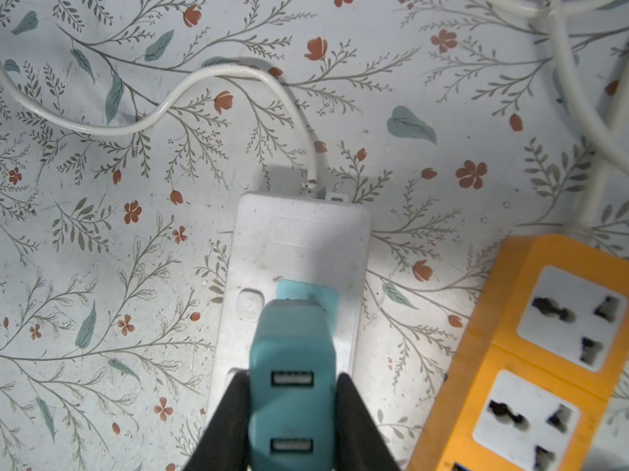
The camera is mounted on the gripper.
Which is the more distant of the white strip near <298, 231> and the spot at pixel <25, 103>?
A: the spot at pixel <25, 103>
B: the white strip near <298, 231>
A

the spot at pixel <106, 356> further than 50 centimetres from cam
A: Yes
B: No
B

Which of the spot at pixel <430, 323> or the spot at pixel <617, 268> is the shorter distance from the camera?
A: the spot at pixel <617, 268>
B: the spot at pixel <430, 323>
A

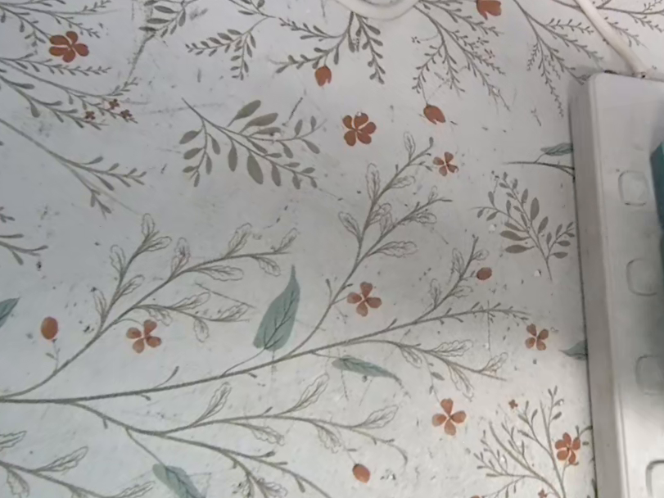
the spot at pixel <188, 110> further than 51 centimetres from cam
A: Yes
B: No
B

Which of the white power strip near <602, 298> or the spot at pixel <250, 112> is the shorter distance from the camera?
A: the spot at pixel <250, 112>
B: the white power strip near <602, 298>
B

